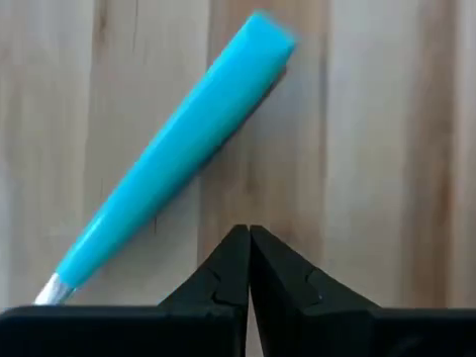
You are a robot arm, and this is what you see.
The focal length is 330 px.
**how long is the teal handle at [213, 110] actually, not in the image
a. 1.3 cm
b. 10.7 cm
c. 2.6 cm
d. 5.3 cm**
b

**How wide is the teal handle at [213, 110] from the gripper's point of view?**
1.7 cm

**distance from camera to the teal handle at [213, 110]?
a. 10.1 cm
b. 14.7 cm**
a

